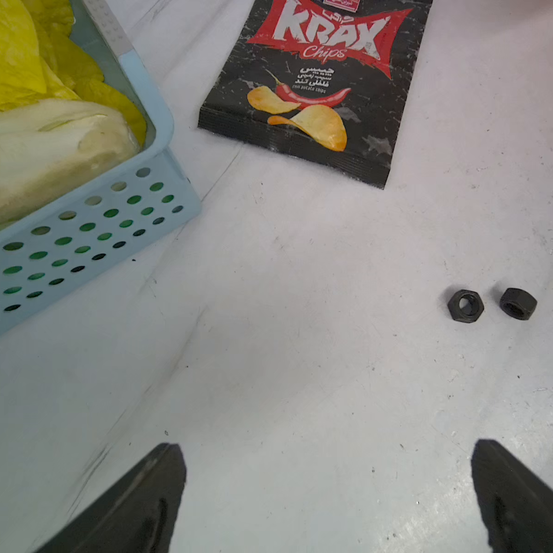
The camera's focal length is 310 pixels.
If only the left half of the picture were blacked out, would the on-edge black nut at (516,302) be mostly blacked out too? Answer in JSON. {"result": "no"}
Would cropping away the left half of this picture keep the on-edge black nut at (516,302) in view? Answer in JSON. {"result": "yes"}
